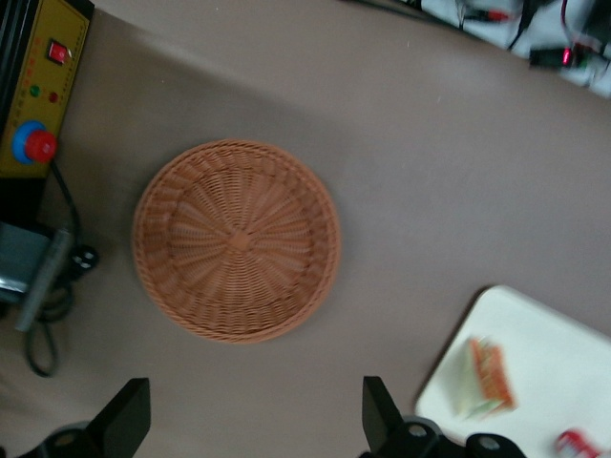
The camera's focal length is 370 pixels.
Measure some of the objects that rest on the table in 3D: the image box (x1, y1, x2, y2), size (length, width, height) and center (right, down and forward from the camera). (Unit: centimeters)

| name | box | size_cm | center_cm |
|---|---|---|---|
| round wicker basket | [133, 140, 340, 343] | [28.5, 28.4, 5.4] | [-9.8, 2.0, 55.2] |

